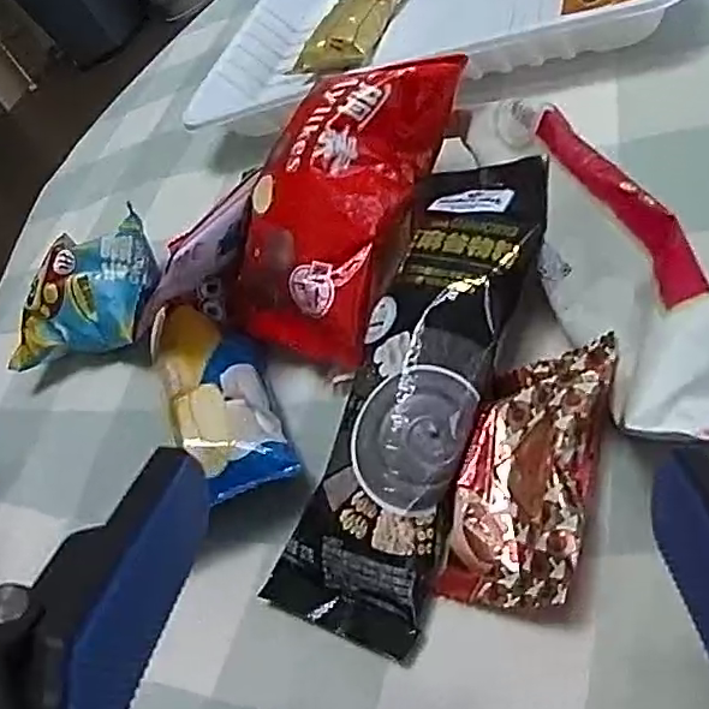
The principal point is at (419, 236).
(1) Assuming the axes x right, y down, z forward, what is the location of the copper foil packet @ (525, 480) in mm relative to the camera?
Solution: 26, 55, 182
(2) Roughly where is the black grain-snack pouch relative to the camera, in mm? Use x right, y down, z forward for the axes and give x, y, z.
Solution: -18, 80, 184
